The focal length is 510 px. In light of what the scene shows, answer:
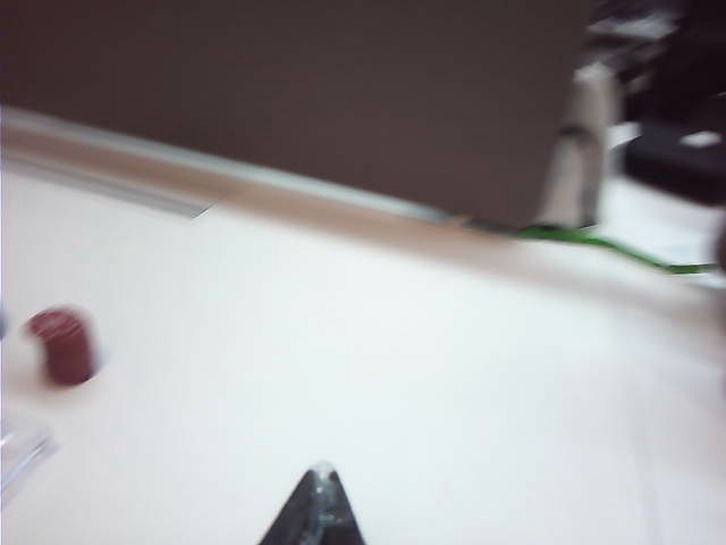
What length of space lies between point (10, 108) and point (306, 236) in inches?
21.77

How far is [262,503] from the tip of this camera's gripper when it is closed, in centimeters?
29.2

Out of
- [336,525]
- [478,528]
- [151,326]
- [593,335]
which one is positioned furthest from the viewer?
[593,335]

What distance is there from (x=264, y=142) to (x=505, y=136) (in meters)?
0.325

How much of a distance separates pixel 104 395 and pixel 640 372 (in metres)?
0.488

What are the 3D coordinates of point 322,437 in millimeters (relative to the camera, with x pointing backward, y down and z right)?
(-404, 130, -37)

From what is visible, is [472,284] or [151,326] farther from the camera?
[472,284]

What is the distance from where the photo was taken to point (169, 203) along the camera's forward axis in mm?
686

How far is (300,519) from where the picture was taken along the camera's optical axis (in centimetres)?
8.3

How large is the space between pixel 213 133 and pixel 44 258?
0.938 feet

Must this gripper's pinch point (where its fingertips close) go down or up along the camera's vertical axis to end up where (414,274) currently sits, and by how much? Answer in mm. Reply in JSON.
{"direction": "up", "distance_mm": 33}

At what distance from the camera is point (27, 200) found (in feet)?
2.143

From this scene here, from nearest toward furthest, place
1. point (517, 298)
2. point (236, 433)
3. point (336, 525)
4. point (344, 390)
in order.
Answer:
point (336, 525)
point (236, 433)
point (344, 390)
point (517, 298)

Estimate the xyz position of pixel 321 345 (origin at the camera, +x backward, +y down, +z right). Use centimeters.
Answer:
(-49.2, 7.1, -4.6)

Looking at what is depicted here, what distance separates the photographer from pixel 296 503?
0.086m

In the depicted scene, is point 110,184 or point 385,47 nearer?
point 385,47

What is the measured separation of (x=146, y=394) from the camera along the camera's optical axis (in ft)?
1.379

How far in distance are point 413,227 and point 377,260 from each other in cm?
10.6

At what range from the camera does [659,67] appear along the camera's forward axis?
281.4cm

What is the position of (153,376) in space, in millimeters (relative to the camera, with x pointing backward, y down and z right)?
(-437, 89, -182)

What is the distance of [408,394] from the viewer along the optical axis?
451 millimetres

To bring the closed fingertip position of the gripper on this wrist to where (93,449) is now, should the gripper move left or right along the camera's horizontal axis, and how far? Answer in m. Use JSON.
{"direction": "left", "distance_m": 0.190}

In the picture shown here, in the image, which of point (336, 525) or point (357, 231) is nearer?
point (336, 525)

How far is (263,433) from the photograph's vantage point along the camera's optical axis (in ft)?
1.316

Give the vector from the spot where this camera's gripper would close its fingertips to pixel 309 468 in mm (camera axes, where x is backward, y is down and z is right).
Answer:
(-285, 108, -36)

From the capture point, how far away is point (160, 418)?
402 mm

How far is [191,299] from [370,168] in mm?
301
